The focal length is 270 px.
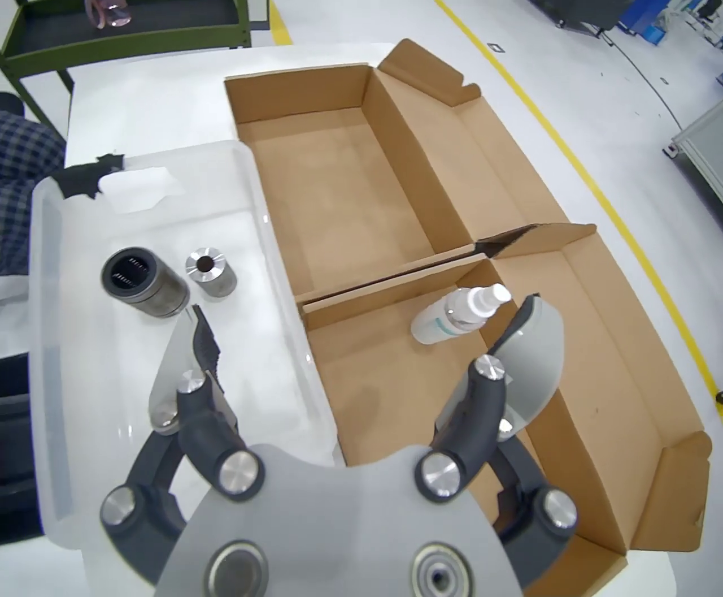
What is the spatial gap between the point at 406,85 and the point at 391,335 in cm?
39.7

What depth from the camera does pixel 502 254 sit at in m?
0.30

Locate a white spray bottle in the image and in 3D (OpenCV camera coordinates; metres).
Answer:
(452, 319), at (0.090, 0.029, 0.238)

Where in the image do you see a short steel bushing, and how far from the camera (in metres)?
[207,271], 0.267 metres

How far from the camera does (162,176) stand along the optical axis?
0.876 feet

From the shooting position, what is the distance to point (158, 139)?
0.37 metres

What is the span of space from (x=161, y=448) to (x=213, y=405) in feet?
0.07

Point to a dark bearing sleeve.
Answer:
(145, 283)

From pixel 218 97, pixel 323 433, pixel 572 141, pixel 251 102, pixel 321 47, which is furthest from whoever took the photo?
pixel 572 141

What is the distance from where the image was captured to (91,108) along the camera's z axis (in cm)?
37.8

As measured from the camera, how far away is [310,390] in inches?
7.90

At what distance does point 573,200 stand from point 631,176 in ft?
2.48

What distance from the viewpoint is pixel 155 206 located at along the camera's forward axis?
297 mm

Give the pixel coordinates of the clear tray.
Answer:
(44, 350)

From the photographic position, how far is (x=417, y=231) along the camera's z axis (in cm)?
37.3

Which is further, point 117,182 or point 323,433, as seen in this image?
point 117,182

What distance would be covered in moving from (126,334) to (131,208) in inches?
5.43

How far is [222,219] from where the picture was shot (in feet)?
1.12

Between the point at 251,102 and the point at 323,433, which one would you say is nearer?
the point at 323,433

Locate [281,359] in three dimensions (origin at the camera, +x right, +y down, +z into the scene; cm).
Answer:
(-7.8, 8.0, 29.8)

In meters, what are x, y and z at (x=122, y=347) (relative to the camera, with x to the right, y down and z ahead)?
(-0.242, 0.064, 0.277)
